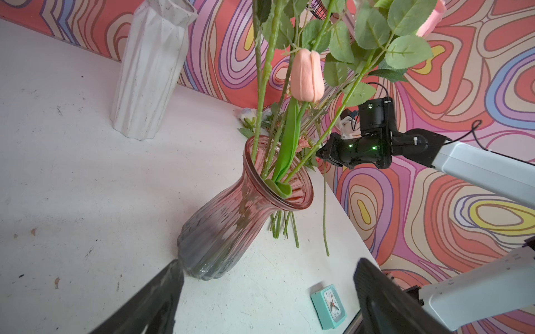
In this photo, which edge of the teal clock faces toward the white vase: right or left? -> left
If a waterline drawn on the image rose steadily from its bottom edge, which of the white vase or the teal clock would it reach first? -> the teal clock
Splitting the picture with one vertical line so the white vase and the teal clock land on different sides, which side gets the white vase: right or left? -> left
